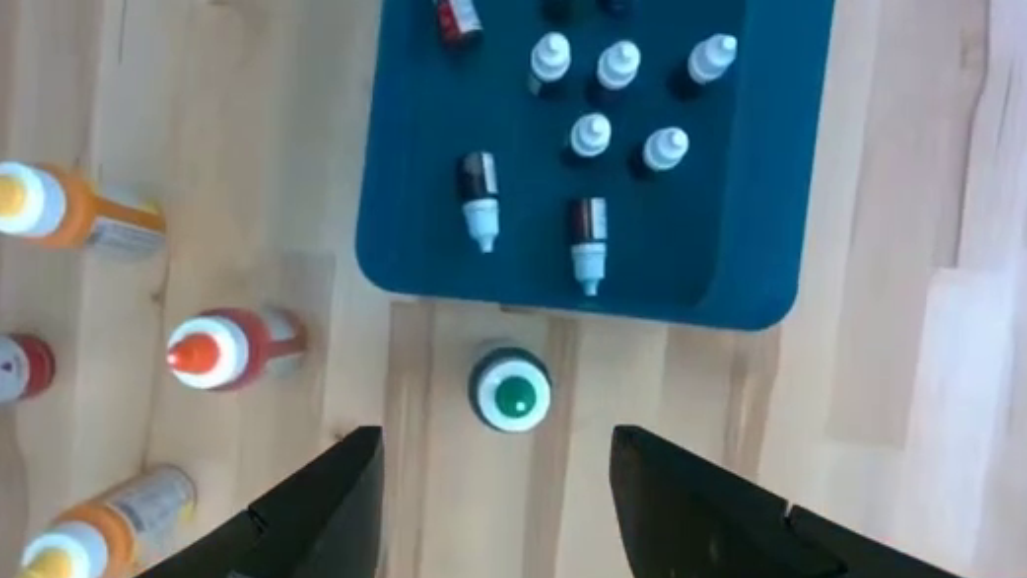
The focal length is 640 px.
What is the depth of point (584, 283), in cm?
32.0
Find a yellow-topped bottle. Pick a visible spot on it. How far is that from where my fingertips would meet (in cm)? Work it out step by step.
Where the fingertips would meet: pixel (510, 463), depth: about 10.9 cm
Yellow-topped bottle: pixel (40, 204), depth: about 24.2 cm
Ahead = object depth - fingertip depth = 24.2 - 10.9 = 13.3 cm
Right of the fingertips: about -16.6 cm
Down from the fingertips: about -7.5 cm
Distance = sqrt(ahead^2 + right^2 + down^2) = sqrt(13.3^2 + (-16.6)^2 + (-7.5)^2) = 22.6 cm
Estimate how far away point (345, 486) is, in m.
0.081
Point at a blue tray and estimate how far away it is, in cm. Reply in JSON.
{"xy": [704, 245], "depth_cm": 32.7}
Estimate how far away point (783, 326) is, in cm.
33.2
